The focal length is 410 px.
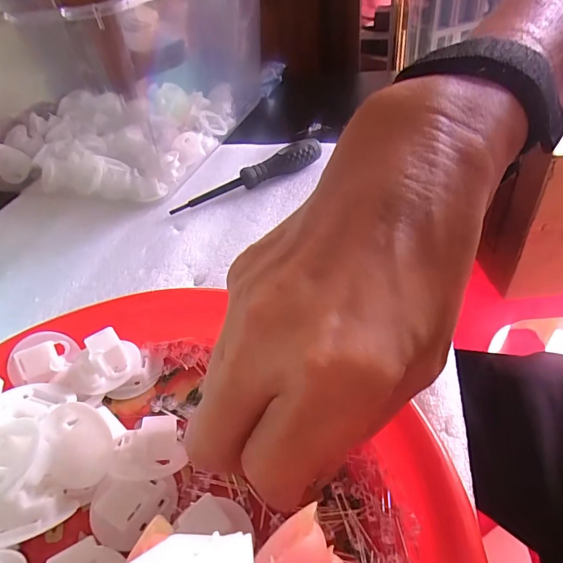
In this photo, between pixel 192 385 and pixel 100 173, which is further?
pixel 100 173

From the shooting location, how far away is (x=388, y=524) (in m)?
0.146

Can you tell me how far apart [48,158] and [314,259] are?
15.87 inches

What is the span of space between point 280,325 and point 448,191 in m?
0.064

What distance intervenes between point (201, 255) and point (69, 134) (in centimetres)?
26.9

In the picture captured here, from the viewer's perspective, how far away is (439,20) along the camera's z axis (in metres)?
0.769

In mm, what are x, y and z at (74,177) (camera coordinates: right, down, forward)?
(-192, -96, 383)

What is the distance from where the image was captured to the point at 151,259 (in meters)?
0.295

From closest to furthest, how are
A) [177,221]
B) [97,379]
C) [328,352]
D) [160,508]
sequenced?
[328,352], [160,508], [97,379], [177,221]

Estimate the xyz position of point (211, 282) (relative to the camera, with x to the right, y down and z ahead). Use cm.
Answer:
(-4.6, 0.0, 27.2)

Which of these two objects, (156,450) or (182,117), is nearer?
(156,450)

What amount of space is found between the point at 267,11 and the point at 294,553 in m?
0.751

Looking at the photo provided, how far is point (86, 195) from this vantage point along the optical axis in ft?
1.227

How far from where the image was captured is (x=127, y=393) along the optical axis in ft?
0.673

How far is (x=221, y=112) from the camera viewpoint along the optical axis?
465 millimetres

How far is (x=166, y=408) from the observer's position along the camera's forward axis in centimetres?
19.7

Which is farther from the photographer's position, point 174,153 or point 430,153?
point 174,153

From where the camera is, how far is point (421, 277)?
0.114m

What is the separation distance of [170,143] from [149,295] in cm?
24.6

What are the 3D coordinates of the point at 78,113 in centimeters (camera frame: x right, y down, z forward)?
(-24.9, -20.6, 50.9)

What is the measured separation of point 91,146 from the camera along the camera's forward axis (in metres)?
0.424

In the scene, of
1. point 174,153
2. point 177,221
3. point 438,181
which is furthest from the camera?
point 174,153

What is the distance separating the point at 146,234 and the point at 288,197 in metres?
0.118
